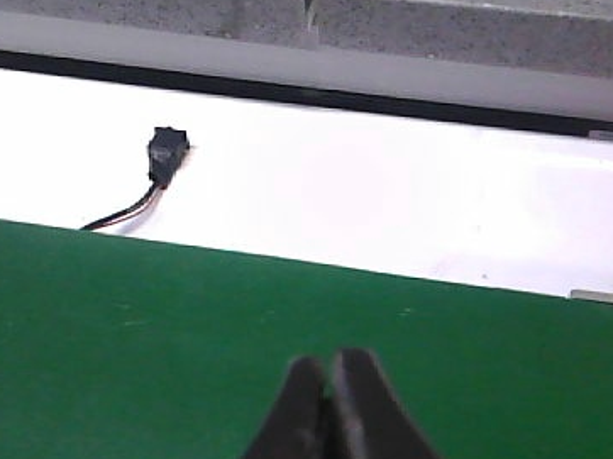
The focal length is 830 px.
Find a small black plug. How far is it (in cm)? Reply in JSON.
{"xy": [168, 148], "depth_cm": 50.7}
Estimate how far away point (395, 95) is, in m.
0.536
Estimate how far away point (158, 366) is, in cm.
34.0
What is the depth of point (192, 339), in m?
0.348
